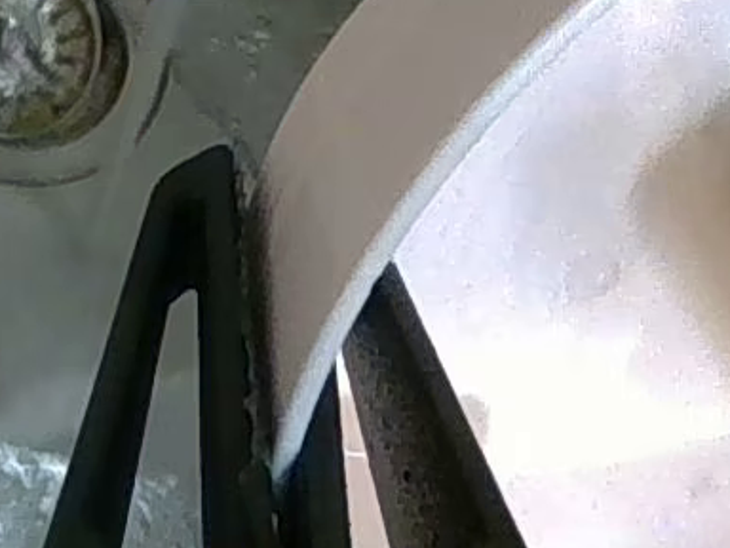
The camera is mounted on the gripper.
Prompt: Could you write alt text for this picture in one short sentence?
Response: A black gripper holds the rim of a pale, rounded dish over a grey sink.

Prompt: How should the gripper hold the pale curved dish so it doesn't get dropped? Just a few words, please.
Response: Pinch its rim firmly but gently.

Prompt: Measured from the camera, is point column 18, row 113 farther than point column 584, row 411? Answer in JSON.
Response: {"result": true}

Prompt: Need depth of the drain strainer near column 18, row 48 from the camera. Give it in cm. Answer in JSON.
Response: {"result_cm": 48.7}

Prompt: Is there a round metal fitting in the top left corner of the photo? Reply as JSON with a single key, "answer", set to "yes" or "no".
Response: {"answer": "yes"}

